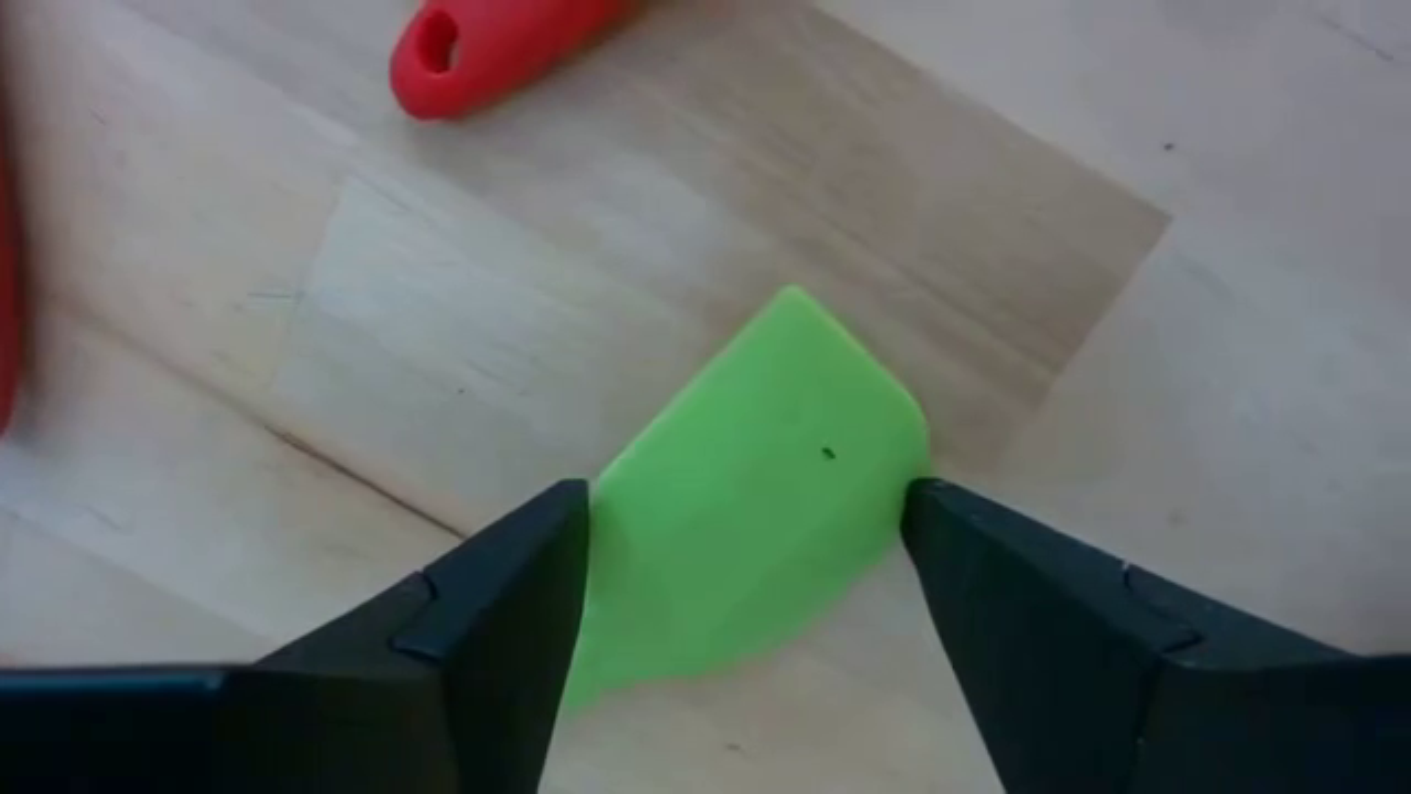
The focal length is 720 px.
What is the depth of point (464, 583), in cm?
7.1
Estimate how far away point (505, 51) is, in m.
0.084
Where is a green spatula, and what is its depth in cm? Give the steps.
Position in the image: (746, 497)
Edges: (630, 443), (808, 621)
Apparent size = √((808 - 630)² + (621 - 443)²) = 252 px
Real size ≈ 3.8 cm
Distance = focal length · real size / apparent size = 720 · 3.8 / 252 = 10.9 cm
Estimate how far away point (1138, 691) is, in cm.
6.3
